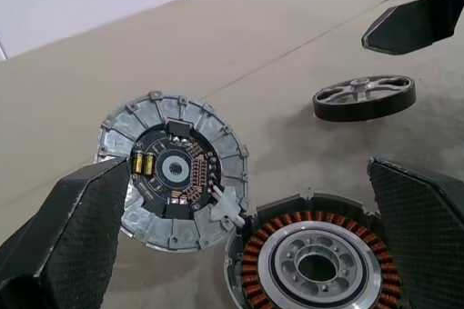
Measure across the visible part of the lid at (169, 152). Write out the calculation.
Real span ≈ 6.3 cm
Opposite edges: (147, 94), (206, 247)
Span in the image = √((206 - 147)² + (247 - 94)²) = 164 px
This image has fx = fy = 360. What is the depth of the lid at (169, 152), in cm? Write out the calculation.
Distance = focal length × real span / span in the image = 360 × 6.3 / 164 = 13.8 cm
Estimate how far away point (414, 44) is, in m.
0.194
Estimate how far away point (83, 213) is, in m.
0.068
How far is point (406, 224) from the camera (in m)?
0.081
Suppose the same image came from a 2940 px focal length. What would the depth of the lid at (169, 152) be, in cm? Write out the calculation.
Distance = focal length × real span / span in the image = 2940 × 6.3 / 164 = 112.9 cm
